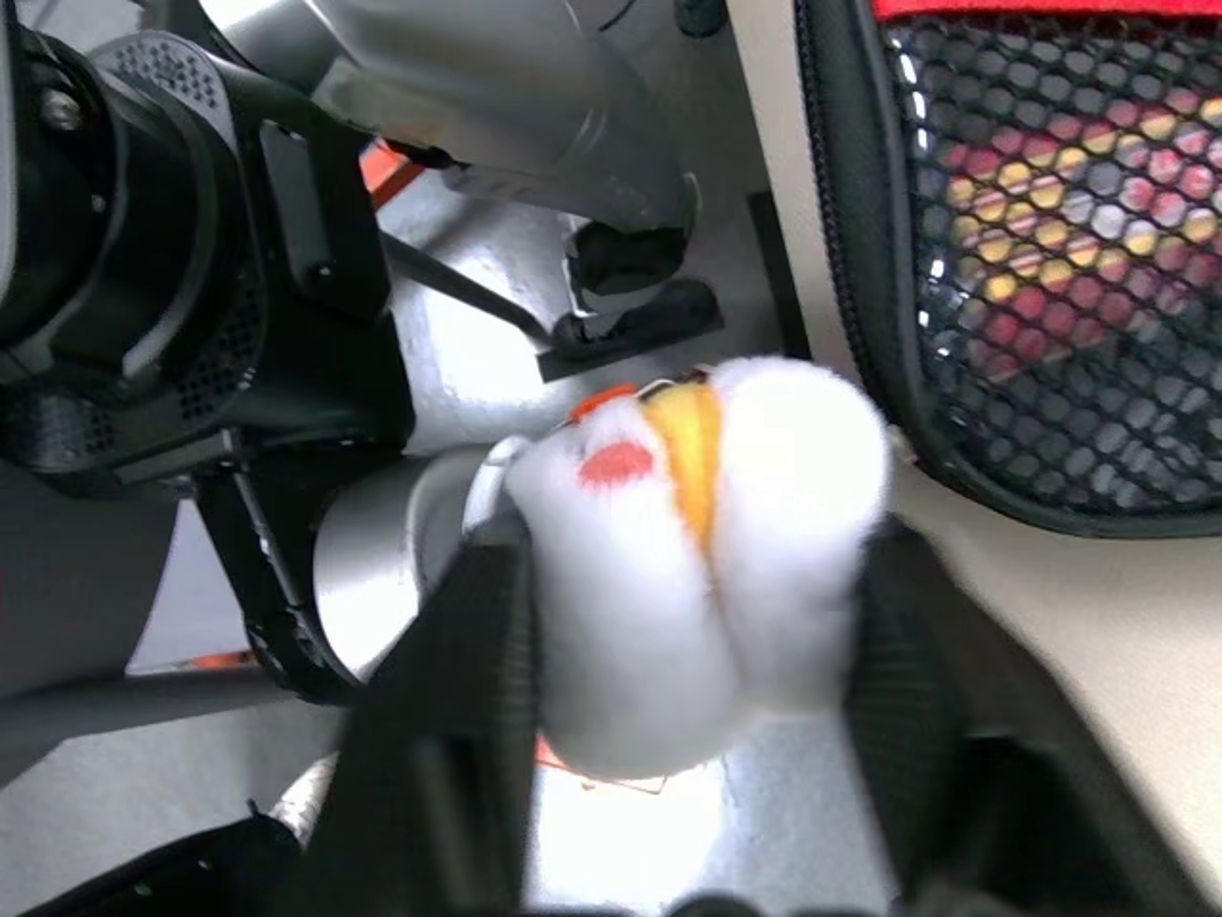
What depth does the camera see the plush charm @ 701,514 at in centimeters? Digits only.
8.0
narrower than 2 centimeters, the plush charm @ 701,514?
no
